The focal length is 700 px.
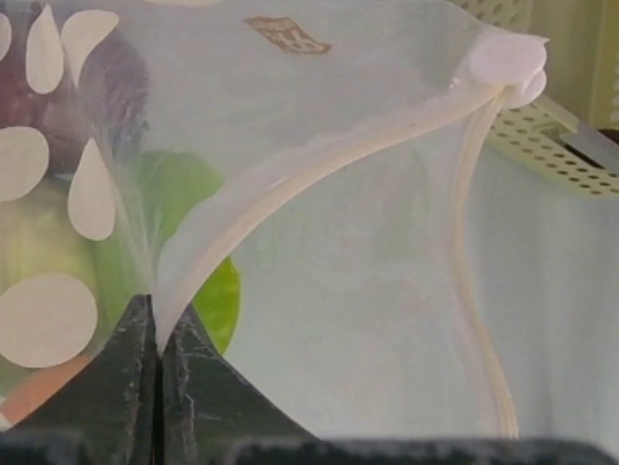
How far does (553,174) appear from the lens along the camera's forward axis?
58.4 cm

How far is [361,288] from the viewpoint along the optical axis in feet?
1.565

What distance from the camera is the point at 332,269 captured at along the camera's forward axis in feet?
1.515

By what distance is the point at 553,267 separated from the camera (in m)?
0.614

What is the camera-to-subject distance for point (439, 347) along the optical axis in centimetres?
51.9

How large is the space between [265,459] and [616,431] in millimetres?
684

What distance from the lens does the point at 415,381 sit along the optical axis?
50.3cm

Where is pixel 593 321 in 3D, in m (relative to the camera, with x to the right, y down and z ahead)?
(0.232, 0.074, 0.642)

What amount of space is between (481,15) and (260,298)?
25.0cm

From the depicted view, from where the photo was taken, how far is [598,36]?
2.232ft

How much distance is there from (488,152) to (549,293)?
128 millimetres

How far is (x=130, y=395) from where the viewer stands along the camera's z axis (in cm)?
8.9

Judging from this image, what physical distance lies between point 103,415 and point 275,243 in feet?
1.165

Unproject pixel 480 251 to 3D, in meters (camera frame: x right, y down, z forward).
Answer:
(0.123, 0.014, 0.558)

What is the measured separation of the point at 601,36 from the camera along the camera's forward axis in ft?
2.233

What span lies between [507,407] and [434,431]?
72 mm

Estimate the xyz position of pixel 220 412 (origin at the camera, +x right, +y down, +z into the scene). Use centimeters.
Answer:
(-1.1, 2.2, 8.6)
